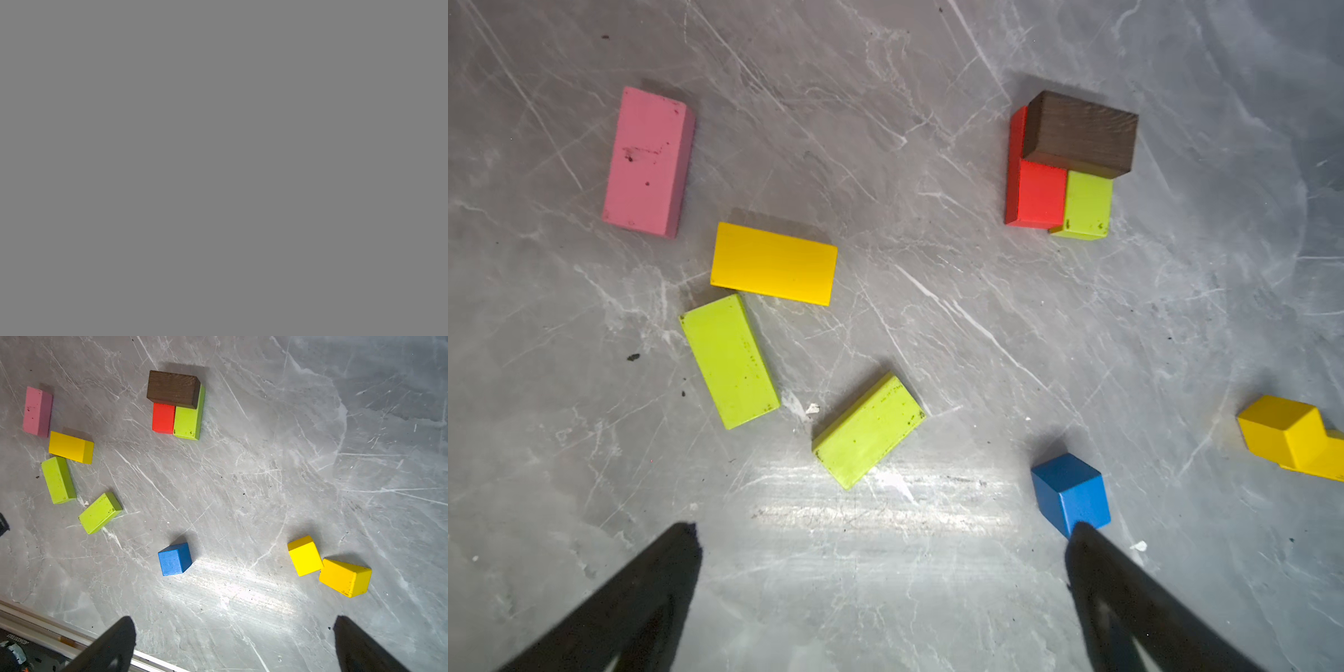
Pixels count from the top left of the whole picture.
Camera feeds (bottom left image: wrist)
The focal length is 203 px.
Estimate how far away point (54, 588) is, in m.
0.34
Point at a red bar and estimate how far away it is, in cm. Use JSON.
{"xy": [164, 417], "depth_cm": 25.6}
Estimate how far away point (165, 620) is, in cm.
30.2
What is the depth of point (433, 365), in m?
0.21
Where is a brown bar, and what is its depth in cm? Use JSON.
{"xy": [173, 389], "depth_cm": 23.4}
